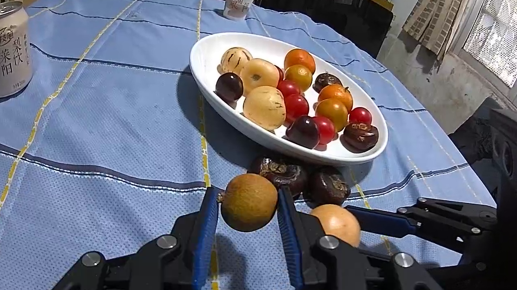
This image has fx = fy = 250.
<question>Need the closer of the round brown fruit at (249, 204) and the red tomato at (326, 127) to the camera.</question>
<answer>The round brown fruit, by the look of it.</answer>
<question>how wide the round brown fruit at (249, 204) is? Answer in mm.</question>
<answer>Approximately 26 millimetres.</answer>
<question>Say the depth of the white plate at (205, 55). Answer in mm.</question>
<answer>Somewhere near 292 millimetres.</answer>
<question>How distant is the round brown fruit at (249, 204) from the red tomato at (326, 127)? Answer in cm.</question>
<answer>Looks like 15.8 centimetres.</answer>
